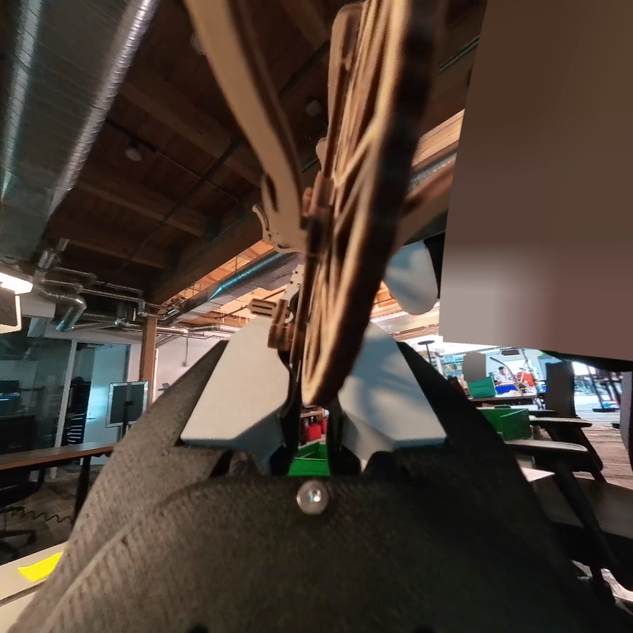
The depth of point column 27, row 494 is 2.06 m.
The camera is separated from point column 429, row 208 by 0.06 m.
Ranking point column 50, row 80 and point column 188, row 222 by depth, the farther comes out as point column 188, row 222.
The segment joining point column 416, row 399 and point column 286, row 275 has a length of 3.80 m.
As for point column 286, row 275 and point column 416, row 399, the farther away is point column 286, row 275.
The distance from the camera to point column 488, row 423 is 0.07 m.
